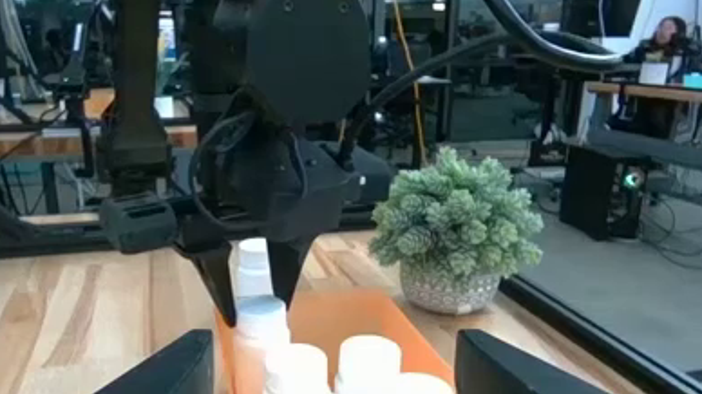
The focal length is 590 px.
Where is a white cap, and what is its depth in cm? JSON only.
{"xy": [261, 309], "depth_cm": 40.4}
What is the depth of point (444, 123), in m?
4.342
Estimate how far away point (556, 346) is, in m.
0.497
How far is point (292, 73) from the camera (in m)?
0.268
